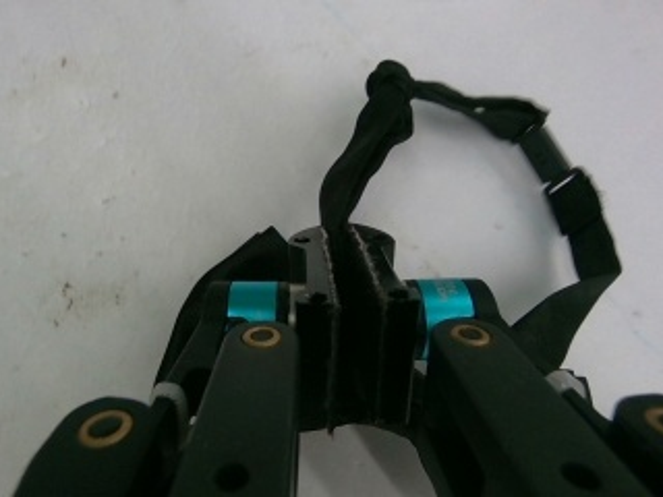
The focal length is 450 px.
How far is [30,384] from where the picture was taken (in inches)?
4.33

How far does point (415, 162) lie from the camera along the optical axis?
0.505ft

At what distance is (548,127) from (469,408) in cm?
14.1

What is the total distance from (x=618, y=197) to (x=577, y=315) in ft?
0.260

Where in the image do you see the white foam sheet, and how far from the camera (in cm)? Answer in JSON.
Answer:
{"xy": [59, 125], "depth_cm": 13.3}

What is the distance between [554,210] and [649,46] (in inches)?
3.73

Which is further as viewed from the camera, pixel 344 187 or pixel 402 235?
pixel 402 235

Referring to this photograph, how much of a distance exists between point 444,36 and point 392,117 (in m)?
0.074

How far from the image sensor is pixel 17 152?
5.04 inches

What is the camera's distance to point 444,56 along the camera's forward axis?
17.1 centimetres

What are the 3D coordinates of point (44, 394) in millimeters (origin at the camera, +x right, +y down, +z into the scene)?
(-75, 38, 110)

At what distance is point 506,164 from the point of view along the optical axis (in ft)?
0.528

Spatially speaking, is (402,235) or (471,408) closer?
(471,408)

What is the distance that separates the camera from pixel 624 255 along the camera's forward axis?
15.8 cm

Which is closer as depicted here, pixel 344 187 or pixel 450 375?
pixel 450 375

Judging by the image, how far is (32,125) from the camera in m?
0.131

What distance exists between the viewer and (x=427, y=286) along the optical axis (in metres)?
0.087

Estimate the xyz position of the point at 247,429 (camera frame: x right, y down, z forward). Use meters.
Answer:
(-0.010, 0.021, 0.052)
